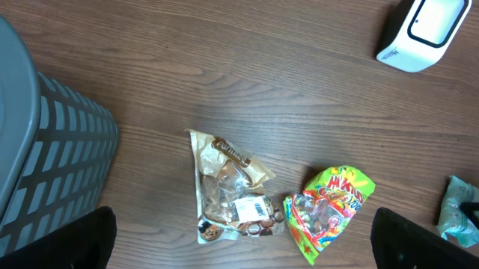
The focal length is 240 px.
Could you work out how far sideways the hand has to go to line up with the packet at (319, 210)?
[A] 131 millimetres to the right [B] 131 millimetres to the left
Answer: A
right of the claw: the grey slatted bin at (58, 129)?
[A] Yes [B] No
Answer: B
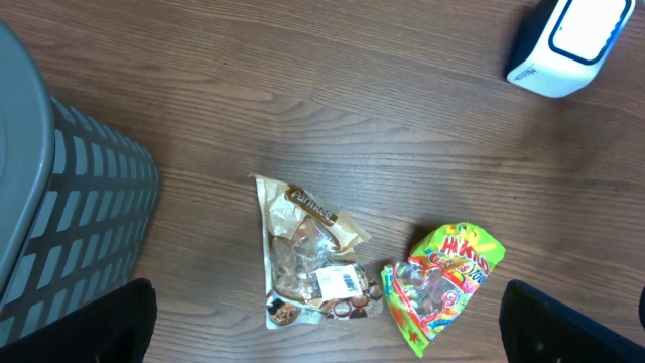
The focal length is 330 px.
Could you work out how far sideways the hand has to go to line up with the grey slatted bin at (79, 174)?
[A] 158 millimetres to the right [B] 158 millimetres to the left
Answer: B
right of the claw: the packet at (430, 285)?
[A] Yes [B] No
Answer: A
